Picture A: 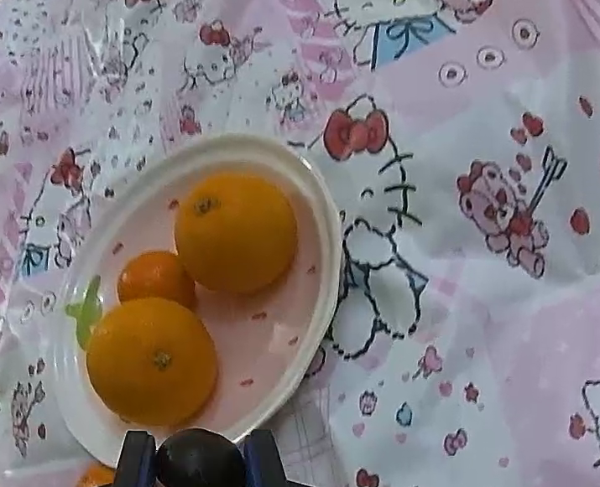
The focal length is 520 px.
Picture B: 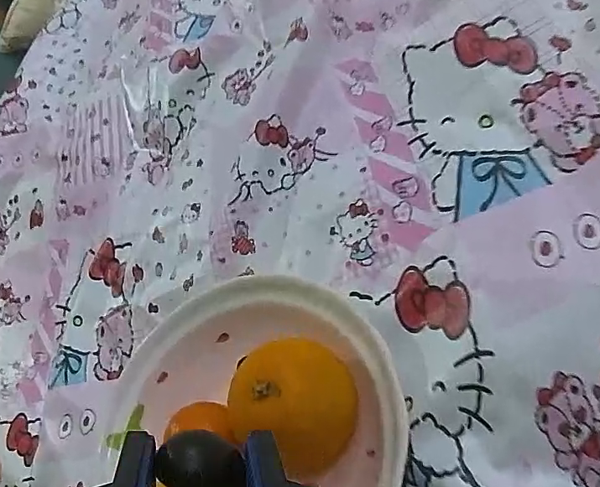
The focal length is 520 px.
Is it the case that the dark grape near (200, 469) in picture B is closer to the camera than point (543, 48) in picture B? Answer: yes
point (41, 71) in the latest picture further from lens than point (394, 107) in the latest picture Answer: yes
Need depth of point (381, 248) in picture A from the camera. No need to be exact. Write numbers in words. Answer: twenty-three centimetres
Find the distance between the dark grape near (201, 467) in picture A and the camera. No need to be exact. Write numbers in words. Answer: eleven centimetres
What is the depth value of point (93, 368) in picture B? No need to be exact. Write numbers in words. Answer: thirty-five centimetres
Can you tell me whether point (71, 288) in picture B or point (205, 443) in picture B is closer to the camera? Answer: point (205, 443) in picture B
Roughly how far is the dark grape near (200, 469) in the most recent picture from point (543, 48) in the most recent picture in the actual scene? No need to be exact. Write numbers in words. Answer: twenty-seven centimetres
